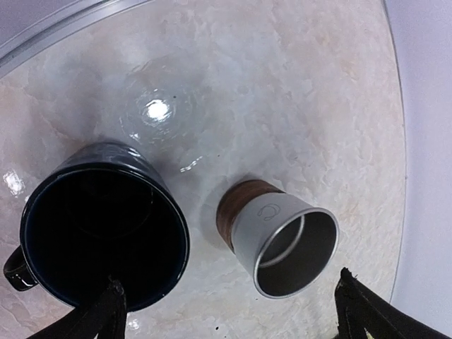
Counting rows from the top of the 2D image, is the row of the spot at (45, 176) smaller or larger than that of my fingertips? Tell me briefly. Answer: The row number is smaller for the spot at (45, 176).
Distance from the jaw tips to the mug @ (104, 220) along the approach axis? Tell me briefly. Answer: I'd say 81 millimetres.
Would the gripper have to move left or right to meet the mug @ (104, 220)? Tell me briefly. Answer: Left, judging by the image.
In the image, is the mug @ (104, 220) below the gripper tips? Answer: No.
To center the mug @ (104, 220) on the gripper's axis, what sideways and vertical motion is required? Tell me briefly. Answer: Go 98 millimetres to the left and 27 millimetres down.
